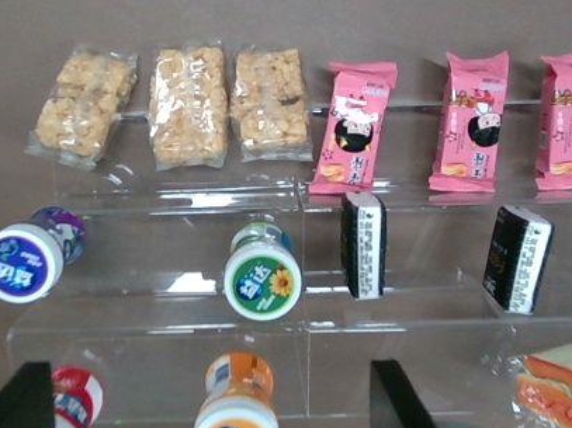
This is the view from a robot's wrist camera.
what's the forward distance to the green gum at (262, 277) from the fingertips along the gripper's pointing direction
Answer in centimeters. 22.2 centimeters.
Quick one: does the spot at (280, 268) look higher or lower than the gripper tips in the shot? Higher.
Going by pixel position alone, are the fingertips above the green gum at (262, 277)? No.
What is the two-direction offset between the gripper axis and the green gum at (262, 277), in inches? 0.6 inches to the right, then 1.7 inches down.
